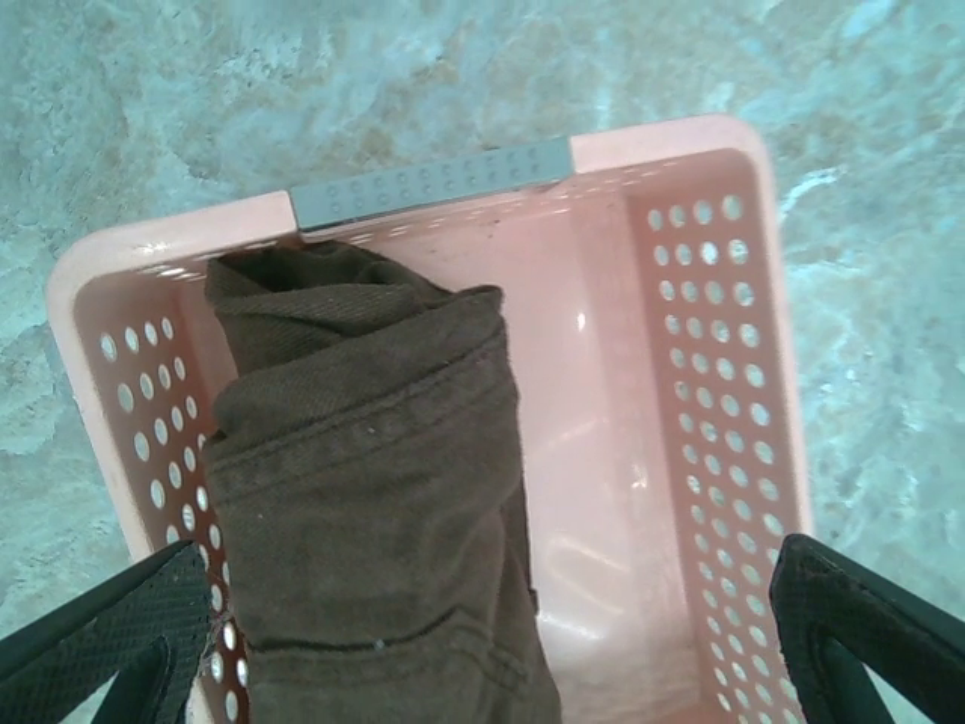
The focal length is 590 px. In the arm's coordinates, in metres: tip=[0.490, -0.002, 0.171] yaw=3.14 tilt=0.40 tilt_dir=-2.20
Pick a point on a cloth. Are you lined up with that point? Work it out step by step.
Cloth: at (379, 500)
Going straight down, the gripper lands at: (440, 474)
Offset right in the picture: about -0.015 m
Offset up in the picture: about -0.005 m
Picture right, in the arm's axes = (cos(yaw), sin(yaw)) = (cos(3.14), sin(3.14)) = (-1.000, 0.002)
Picture up, in the arm's axes = (-sin(yaw), cos(yaw)) = (-0.002, -1.000)
Move = offset right * picture right + offset up * picture up = -0.015 * (-1.000, 0.002) + (-0.005) * (-0.002, -1.000) = (0.015, 0.005) m
Goal = tip + move = (0.490, -0.002) + (0.015, 0.005) = (0.505, 0.003) m
Length of the move = sqrt(0.015^2 + 0.005^2) = 0.016 m
Lined up (within 0.02 m)? 0.016 < 0.02, so yes
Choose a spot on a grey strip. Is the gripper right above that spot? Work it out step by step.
Grey strip: at (433, 181)
Going straight down, the gripper lands at: (440, 474)
Offset right in the picture: about 0.004 m
Offset up in the picture: about 0.073 m
Picture right, in the arm's axes = (cos(yaw), sin(yaw)) = (cos(3.14), sin(3.14)) = (-1.000, 0.002)
Picture up, in the arm's axes = (-sin(yaw), cos(yaw)) = (-0.002, -1.000)
Move = offset right * picture right + offset up * picture up = 0.004 * (-1.000, 0.002) + 0.073 * (-0.002, -1.000) = (-0.004, -0.073) m
Goal = tip + move = (0.490, -0.002) + (-0.004, -0.073) = (0.486, -0.075) m
Length of the move = sqrt((-0.004)^2 + (-0.073)^2) = 0.073 m
Lined up (within 0.02 m)? 0.073 >= 0.02, so no
